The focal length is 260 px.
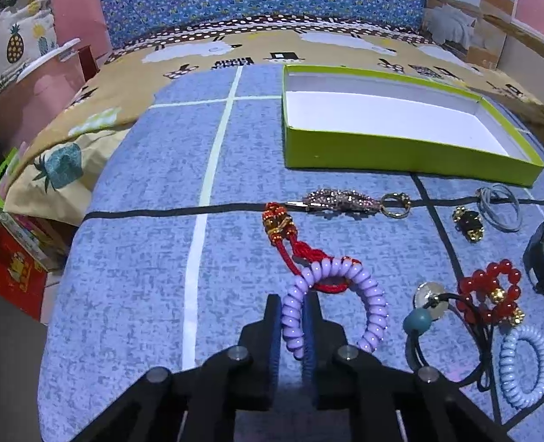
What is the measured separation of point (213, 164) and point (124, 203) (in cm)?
7.3

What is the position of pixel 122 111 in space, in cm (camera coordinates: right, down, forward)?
(-28.4, -20.8, 40.8)

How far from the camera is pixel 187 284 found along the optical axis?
0.132 meters

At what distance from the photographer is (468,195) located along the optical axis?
0.169 meters

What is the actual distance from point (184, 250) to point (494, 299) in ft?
0.583

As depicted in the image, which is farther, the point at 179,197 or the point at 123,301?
the point at 179,197

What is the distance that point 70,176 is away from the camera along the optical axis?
404 millimetres

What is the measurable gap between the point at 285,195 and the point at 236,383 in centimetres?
12.8

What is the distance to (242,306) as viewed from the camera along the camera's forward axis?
0.408ft

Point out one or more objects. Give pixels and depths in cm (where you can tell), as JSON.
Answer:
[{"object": "box", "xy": [402, 149], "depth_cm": 16.9}, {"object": "red cord", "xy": [295, 248]}, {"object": "blue cloth", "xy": [145, 261], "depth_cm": 14.0}, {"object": "purple coil", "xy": [337, 303], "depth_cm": 12.3}]

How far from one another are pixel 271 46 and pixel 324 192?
0.720 meters

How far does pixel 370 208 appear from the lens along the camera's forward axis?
15.9cm

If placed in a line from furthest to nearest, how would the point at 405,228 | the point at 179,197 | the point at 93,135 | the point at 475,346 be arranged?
the point at 93,135 → the point at 179,197 → the point at 405,228 → the point at 475,346

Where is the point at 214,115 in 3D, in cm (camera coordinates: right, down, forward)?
(-5.9, -10.6, 24.7)

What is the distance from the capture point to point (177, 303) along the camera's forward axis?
12.5cm

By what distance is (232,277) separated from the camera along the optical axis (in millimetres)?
134

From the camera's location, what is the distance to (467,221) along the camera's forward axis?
146 millimetres

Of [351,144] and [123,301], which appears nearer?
[123,301]
